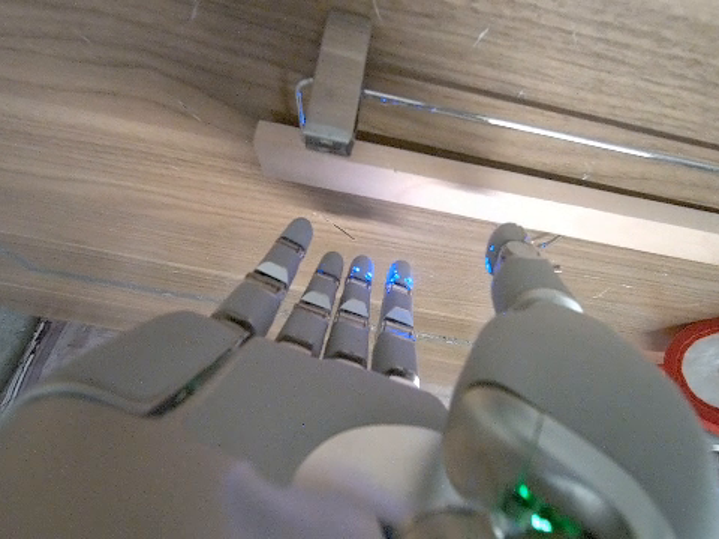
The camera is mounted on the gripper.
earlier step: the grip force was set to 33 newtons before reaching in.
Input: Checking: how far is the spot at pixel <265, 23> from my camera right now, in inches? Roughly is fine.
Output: 6 inches
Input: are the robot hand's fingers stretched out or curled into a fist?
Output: the fingers are stretched out, not curled into a fist.
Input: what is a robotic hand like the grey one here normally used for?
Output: grasping and handling objects
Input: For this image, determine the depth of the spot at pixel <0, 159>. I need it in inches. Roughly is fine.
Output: 10 inches
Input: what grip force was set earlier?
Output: the grip force was set to 33 newtons.
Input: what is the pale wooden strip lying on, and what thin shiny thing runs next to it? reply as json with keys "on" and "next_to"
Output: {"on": "wood-grain surface", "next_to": "metal rod"}
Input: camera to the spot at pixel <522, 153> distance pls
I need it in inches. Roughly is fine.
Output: 7 inches
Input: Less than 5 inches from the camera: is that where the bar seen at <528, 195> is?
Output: No
